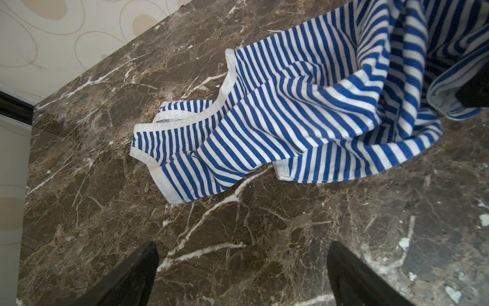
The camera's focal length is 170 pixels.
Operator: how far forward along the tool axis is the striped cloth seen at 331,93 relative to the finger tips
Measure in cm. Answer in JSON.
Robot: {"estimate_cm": 8.0}
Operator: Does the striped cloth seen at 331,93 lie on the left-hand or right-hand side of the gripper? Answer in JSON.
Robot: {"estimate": "right"}
